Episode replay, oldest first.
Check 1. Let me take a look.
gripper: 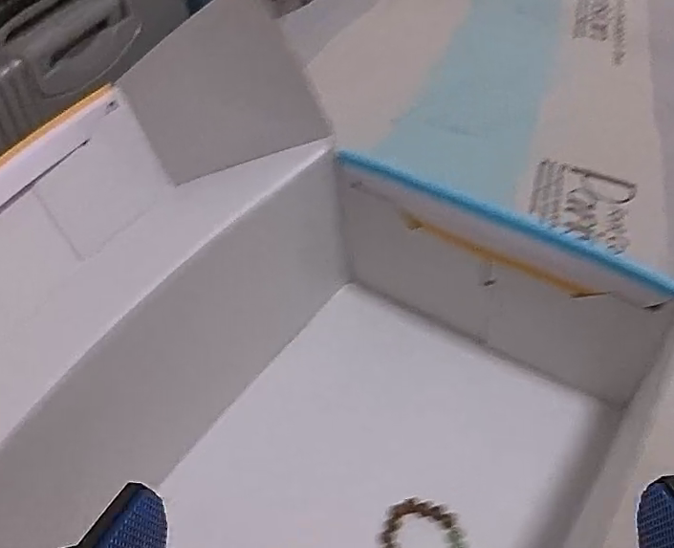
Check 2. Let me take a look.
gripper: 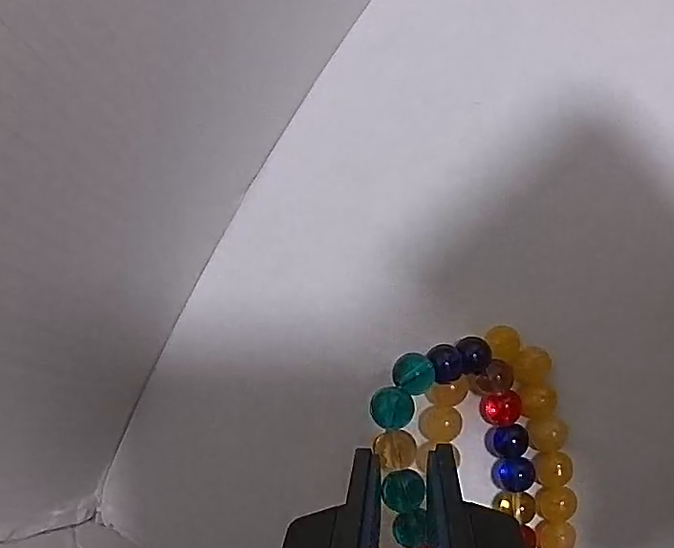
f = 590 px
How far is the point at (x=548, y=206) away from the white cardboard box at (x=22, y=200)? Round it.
6 inches
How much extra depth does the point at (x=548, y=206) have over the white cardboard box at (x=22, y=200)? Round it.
3 inches
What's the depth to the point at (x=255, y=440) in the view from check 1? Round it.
14 inches
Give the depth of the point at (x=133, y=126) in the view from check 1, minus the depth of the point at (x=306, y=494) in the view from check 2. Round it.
14 inches
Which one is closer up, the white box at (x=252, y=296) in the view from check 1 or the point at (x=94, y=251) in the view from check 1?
the white box at (x=252, y=296) in the view from check 1
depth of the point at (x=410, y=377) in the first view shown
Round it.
15 inches
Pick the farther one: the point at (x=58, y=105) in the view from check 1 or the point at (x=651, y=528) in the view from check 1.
the point at (x=58, y=105) in the view from check 1
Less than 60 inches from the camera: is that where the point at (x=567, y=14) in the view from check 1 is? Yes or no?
yes
